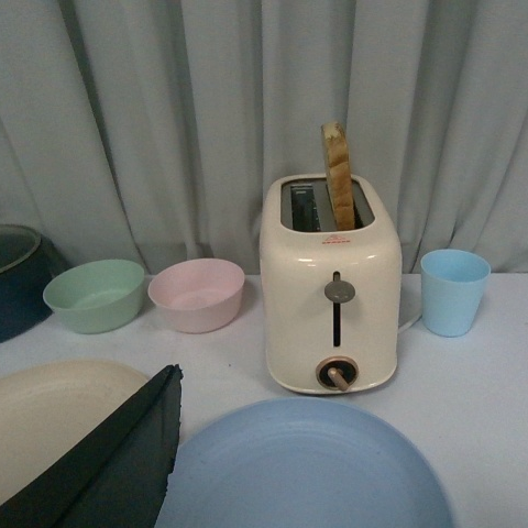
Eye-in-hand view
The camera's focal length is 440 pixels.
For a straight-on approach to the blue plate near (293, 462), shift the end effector 21 millimeters left and 251 millimeters down.
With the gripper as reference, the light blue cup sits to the right.
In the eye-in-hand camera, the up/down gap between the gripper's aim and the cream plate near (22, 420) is 256 millimeters down.
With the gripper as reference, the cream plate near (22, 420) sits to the left.
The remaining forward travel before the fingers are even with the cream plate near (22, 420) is 203 millimeters.
